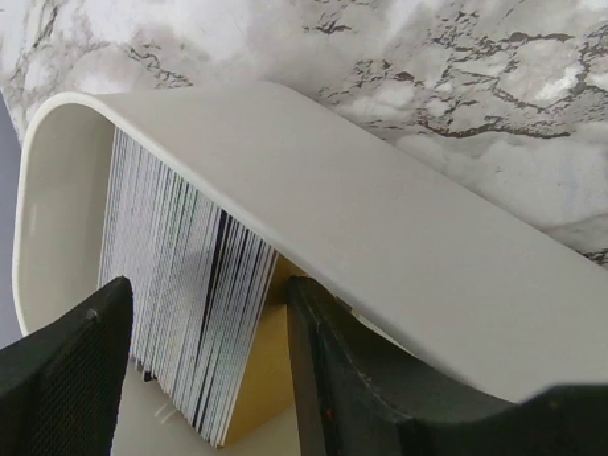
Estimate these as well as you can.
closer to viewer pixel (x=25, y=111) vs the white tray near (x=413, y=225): the white tray near (x=413, y=225)
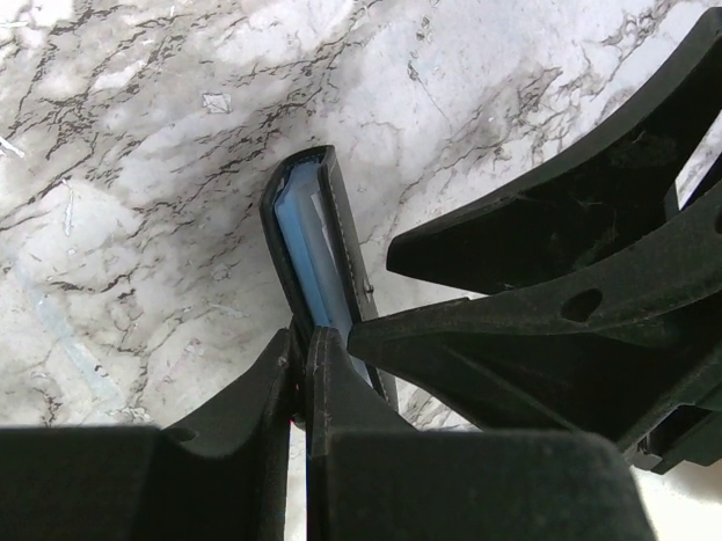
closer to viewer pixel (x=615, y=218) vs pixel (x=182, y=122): pixel (x=615, y=218)
